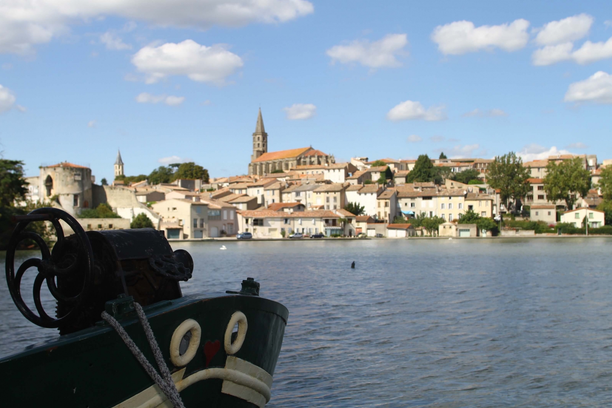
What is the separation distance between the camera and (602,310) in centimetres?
1980

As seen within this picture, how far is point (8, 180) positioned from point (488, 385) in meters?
58.9

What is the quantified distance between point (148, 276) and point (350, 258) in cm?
4370

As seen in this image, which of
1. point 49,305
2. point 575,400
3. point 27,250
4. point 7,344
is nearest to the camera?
point 575,400

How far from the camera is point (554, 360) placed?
1247 cm

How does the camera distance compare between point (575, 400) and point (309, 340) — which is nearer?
point (575, 400)

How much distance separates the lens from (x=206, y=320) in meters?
5.00

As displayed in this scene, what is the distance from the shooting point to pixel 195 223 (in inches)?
3060

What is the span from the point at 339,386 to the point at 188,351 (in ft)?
20.6

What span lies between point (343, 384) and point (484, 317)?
8.82 metres

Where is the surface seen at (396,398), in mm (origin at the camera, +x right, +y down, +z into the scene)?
(1489, 3199, 9903)

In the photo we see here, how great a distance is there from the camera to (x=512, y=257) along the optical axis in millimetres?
46779

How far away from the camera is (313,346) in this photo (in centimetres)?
1382

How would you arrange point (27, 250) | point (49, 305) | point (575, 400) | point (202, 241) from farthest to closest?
point (202, 241)
point (27, 250)
point (49, 305)
point (575, 400)

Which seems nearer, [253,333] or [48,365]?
[48,365]

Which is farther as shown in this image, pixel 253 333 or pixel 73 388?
pixel 253 333

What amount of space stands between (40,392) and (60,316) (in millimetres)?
1521

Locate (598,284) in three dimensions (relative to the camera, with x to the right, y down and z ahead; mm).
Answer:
(13556, 3716, 27913)

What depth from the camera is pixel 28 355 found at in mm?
3983

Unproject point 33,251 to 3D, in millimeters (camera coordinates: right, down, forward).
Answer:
(-26383, 4586, 57534)

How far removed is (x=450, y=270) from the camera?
35.0m

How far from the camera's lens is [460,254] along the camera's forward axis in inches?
2001

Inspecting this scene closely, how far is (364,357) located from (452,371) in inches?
77.8
